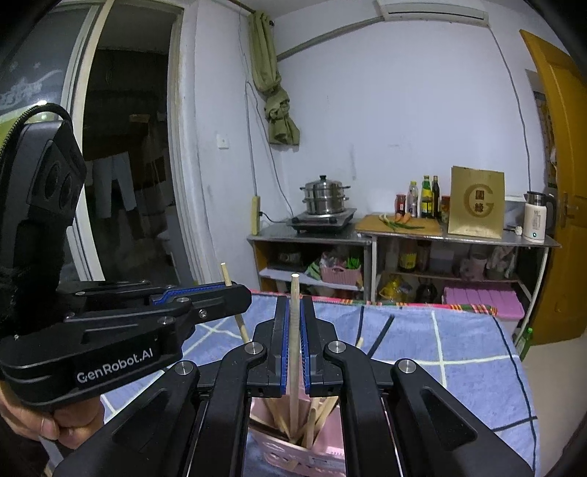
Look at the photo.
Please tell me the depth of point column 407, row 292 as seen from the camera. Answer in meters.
1.360 m
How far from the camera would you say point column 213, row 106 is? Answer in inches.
41.1 in
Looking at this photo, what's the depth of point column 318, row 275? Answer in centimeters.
130.0 cm
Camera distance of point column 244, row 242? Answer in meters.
1.368 m
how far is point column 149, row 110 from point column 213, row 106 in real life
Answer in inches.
81.3 in
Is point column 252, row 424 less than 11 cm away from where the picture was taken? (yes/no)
No
